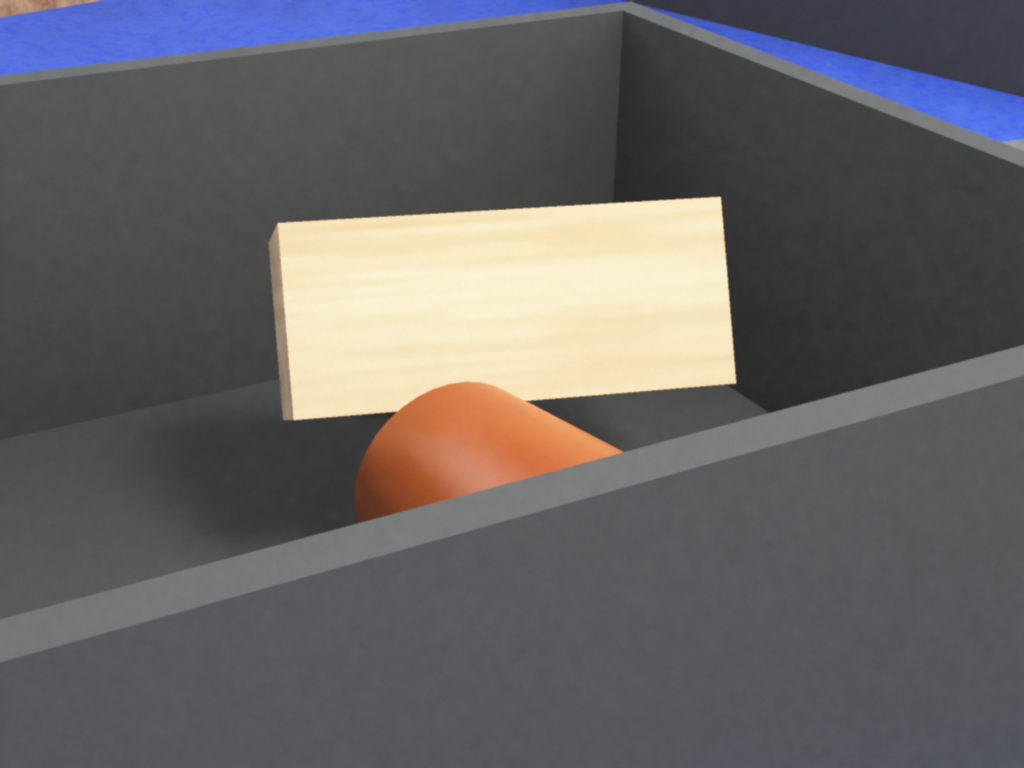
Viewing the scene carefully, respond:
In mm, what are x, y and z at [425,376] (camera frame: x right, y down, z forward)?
(-23, -2, 436)

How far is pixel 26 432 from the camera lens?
53.9cm

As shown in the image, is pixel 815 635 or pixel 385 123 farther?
pixel 385 123

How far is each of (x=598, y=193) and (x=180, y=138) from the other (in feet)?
0.551

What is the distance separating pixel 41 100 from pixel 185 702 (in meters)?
0.296

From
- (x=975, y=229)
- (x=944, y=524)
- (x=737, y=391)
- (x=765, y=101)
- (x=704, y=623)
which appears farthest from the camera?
(x=737, y=391)

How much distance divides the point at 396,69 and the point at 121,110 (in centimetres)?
9.6

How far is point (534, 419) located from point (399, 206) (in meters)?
0.194

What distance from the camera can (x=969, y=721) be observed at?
1.196 feet

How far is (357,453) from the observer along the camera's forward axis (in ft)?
1.749

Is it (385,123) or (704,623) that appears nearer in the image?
(704,623)

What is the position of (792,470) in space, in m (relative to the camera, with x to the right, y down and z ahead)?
(0.052, 0.016, 0.302)

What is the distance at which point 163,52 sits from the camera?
98.0 cm

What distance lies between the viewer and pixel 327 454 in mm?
532

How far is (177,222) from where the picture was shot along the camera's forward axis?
537 millimetres

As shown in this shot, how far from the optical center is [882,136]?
489mm

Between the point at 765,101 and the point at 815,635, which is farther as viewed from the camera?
the point at 765,101

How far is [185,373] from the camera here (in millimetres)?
561

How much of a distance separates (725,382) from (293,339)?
119mm

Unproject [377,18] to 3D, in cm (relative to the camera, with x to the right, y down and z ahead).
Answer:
(-8.7, -23.8, 106.7)

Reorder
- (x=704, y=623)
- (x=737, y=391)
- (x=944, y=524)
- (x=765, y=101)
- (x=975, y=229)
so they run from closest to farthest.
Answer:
(x=704, y=623) < (x=944, y=524) < (x=975, y=229) < (x=765, y=101) < (x=737, y=391)

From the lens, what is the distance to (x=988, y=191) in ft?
1.496

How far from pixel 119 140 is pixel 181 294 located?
0.058m
